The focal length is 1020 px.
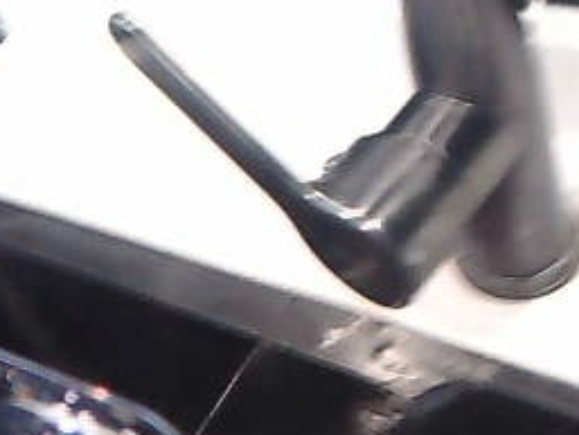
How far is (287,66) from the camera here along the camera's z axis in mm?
475

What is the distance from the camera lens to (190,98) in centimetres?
28.6

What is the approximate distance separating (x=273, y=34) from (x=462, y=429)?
0.712 feet

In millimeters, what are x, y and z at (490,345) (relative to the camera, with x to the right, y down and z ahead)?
(68, 43, 346)

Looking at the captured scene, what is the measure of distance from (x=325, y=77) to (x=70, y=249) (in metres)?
0.135

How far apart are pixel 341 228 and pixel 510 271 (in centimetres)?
9.5

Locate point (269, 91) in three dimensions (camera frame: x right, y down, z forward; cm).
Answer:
(-1.0, -6.0, 48.4)

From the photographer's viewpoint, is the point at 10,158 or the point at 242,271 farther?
the point at 10,158

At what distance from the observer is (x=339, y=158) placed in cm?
29.5

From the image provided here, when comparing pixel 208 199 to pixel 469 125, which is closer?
pixel 469 125

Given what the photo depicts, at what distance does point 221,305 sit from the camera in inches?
15.57

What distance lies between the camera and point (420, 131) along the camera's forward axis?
11.68 inches

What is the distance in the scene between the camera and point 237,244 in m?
0.421

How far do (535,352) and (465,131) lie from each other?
86 mm

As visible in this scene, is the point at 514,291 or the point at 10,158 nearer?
the point at 514,291

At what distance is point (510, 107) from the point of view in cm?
30.2

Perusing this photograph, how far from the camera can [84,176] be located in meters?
0.484
